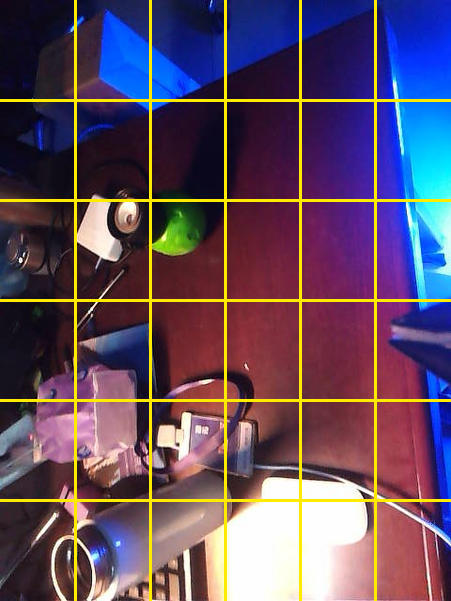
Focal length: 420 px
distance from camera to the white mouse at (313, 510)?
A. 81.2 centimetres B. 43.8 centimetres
B
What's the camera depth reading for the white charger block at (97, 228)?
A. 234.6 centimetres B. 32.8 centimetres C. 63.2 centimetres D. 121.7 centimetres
C
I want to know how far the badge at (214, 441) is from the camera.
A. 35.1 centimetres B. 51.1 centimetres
B
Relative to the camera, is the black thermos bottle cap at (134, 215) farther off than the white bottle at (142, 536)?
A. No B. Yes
B
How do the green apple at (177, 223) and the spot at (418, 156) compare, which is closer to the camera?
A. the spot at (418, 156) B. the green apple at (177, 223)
B
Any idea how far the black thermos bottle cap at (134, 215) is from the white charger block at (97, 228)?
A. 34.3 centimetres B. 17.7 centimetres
B
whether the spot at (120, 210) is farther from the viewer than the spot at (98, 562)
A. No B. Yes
B
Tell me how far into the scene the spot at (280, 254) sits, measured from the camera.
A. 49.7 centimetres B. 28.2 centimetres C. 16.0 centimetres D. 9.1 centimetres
A
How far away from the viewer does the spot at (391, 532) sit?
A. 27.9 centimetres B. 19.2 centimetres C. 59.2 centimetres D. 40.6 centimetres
D
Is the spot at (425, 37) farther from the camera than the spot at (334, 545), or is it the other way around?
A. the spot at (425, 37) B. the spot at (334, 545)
A
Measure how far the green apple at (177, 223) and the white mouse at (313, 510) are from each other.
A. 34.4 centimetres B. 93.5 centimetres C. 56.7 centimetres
A
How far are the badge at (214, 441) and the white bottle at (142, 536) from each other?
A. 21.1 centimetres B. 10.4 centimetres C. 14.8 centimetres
C
